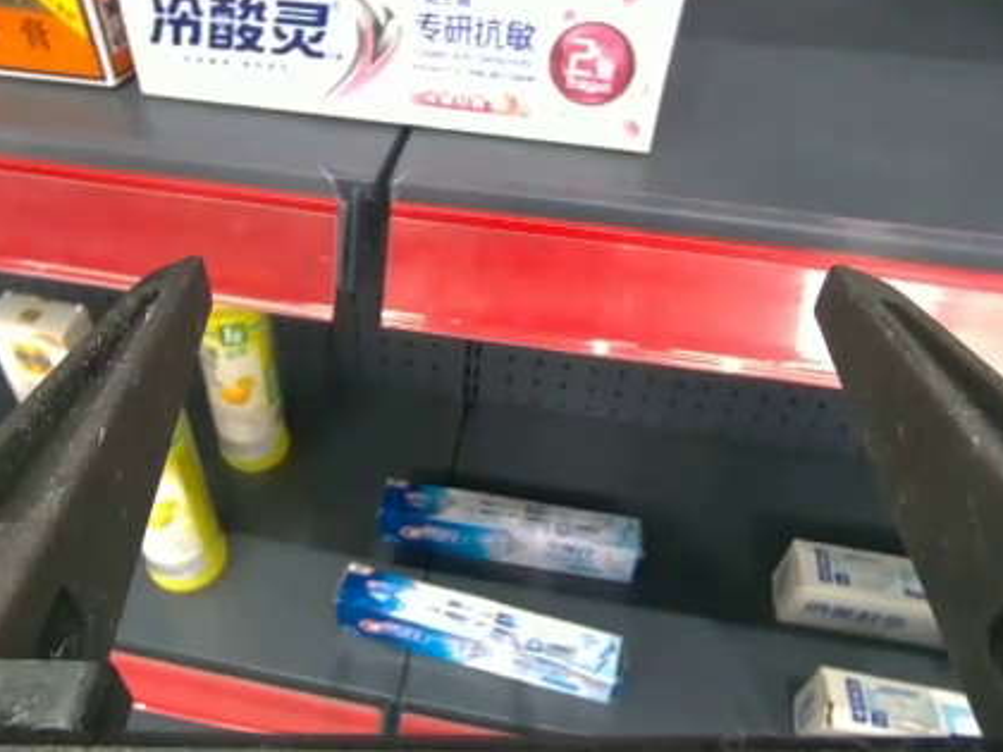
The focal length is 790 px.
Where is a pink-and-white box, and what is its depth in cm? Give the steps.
Pixel: (402, 25)
Edge pixels: (120, 6), (673, 43)
Size in pixels = √((673 - 120)² + (43 - 6)²) = 554 px
True size ≈ 19.7 cm
Distance from the camera = focal length · true size / size in pixels = 790 · 19.7 / 554 = 28.1 cm
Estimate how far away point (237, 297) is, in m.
0.279
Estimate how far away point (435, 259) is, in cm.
26.0
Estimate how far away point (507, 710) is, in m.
0.553
